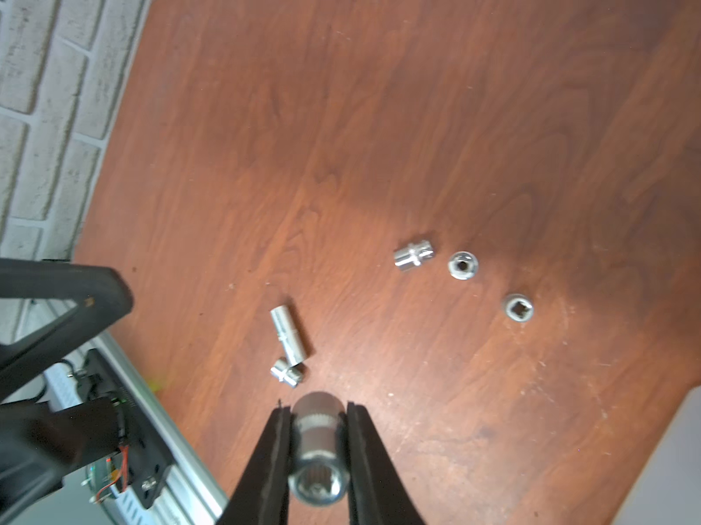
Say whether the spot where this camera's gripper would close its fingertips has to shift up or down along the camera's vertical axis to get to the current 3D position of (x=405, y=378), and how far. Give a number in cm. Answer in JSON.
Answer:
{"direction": "down", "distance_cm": 3.0}

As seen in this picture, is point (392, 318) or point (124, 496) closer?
point (392, 318)

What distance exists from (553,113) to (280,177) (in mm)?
206

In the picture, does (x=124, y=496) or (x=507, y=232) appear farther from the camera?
(x=124, y=496)

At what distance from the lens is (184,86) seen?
13.41 inches

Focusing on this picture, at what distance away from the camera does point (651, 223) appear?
17.8cm

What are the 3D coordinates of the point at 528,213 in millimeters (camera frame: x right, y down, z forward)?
(110, -29, 198)

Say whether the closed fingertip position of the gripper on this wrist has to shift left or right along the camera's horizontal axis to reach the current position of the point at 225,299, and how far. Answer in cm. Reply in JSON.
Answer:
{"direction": "left", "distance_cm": 12.0}

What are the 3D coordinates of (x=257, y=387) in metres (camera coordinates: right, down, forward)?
(-0.090, 0.110, 0.274)

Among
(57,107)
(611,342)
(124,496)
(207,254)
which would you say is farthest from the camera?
(57,107)

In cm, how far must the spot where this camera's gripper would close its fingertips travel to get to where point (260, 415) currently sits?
21.0

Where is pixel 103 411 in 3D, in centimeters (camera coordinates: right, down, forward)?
(-28.5, 16.1, 31.4)

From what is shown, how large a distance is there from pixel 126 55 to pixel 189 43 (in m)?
0.185

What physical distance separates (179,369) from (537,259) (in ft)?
1.155

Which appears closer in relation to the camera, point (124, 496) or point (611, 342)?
point (611, 342)

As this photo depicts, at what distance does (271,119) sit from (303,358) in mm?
213

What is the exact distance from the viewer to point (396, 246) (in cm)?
22.8

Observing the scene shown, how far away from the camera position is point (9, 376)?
9.5 cm

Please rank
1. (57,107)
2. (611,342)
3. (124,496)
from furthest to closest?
(57,107), (124,496), (611,342)

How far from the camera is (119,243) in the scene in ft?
1.236

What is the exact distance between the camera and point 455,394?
0.210m

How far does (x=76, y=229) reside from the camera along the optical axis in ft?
1.520

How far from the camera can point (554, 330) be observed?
19.2 centimetres

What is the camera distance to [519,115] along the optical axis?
20.1 cm

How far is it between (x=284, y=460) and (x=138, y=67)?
0.514 m

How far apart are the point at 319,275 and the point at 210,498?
24.0 cm

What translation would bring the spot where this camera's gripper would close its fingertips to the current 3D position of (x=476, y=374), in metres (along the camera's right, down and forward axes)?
(0.091, 0.020, 0.111)
